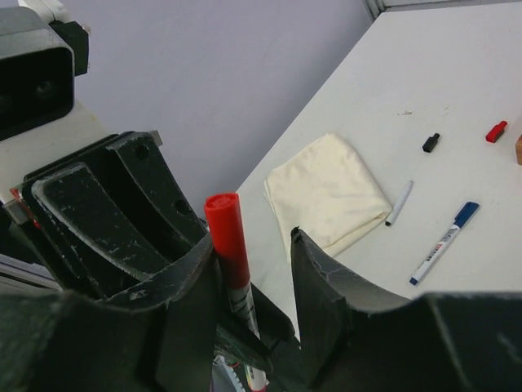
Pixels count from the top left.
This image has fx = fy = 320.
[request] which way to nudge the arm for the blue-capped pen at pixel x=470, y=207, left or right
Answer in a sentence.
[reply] With respect to the fingers, the blue-capped pen at pixel x=470, y=207 is located on the right.
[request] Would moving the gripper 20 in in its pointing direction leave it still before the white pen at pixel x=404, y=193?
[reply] Nope.
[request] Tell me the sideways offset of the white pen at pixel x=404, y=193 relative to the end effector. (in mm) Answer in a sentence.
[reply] The lateral shift required before the jaws line up with the white pen at pixel x=404, y=193 is 230 mm to the right.
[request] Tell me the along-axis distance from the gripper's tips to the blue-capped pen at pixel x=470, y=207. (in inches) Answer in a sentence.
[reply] The fingertips would draw level with the blue-capped pen at pixel x=470, y=207 after a forward move of 6.9 in.
